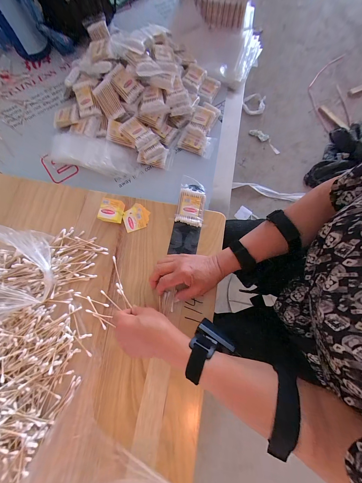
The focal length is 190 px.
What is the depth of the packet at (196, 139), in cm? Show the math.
Edge pixels: (181, 134), (213, 148)
Real span ≈ 9.6 cm
Span in pixels = √((213 - 181)² + (148 - 134)²) = 35 px
Depth = focal length × real span / span in pixels = 190 × 9.6 / 35 = 52.1 cm
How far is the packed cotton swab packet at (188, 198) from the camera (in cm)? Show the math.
Edge pixels: (195, 180), (186, 224)
Real span ≈ 10.2 cm
Span in pixels = √((195 - 186)² + (224 - 180)²) = 45 px
Depth = focal length × real span / span in pixels = 190 × 10.2 / 45 = 43.1 cm
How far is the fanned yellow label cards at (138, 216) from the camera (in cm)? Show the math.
Edge pixels: (123, 221), (149, 212)
Real span ≈ 6.3 cm
Span in pixels = √((149 - 123)² + (221 - 212)²) = 28 px
Depth = focal length × real span / span in pixels = 190 × 6.3 / 28 = 42.8 cm
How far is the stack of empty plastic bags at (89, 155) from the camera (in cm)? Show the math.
Edge pixels: (51, 143), (138, 165)
Real span ≈ 23.1 cm
Span in pixels = √((138 - 51)² + (165 - 143)²) = 90 px
Depth = focal length × real span / span in pixels = 190 × 23.1 / 90 = 48.8 cm
